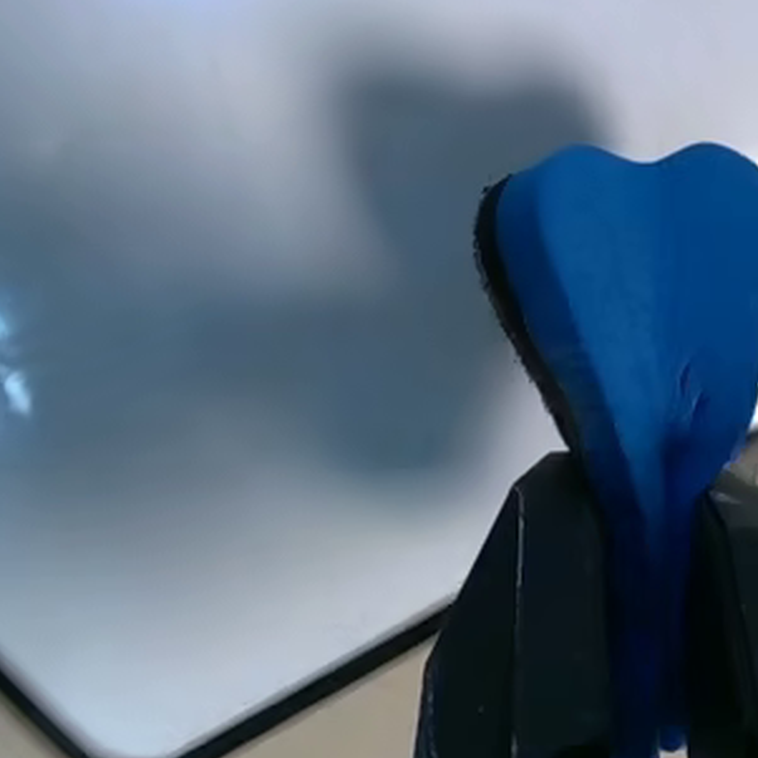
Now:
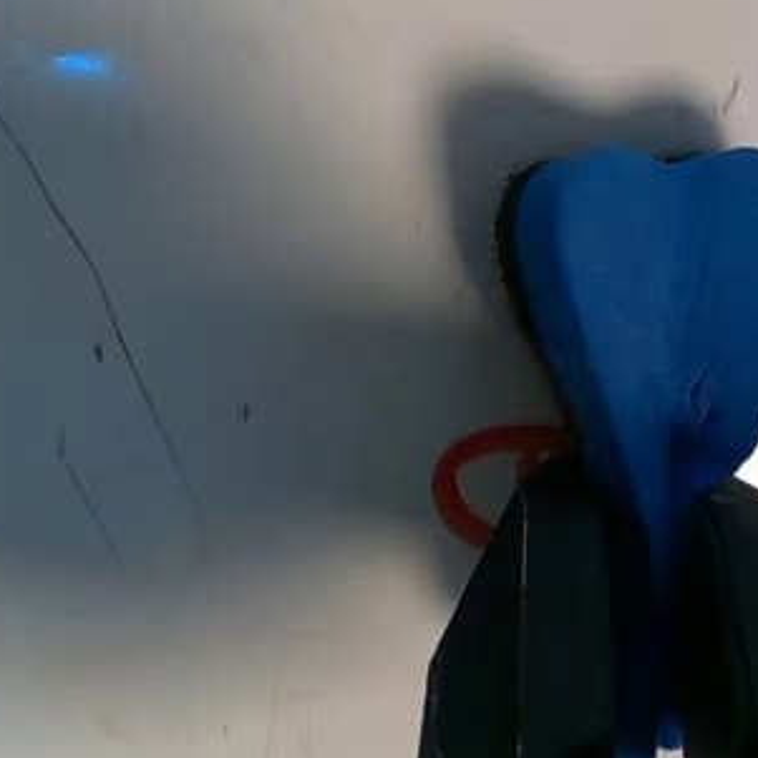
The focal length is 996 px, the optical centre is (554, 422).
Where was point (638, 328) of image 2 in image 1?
moved
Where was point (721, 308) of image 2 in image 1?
moved
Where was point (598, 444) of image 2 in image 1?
on the gripper
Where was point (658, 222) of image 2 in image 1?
moved
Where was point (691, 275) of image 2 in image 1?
moved
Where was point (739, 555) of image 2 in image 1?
on the gripper
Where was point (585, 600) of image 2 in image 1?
on the gripper
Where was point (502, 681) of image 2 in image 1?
on the gripper
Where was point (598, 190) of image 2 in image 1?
moved
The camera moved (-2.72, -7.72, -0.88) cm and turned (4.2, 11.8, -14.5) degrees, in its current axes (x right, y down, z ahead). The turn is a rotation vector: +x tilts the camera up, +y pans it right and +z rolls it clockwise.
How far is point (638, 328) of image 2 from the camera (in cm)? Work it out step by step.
Match in image 1: it moved, so can't triangulate
Depth by eye ≈ 10.4 cm
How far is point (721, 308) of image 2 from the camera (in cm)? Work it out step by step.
Match in image 1: it moved, so can't triangulate
Depth by eye ≈ 10.9 cm
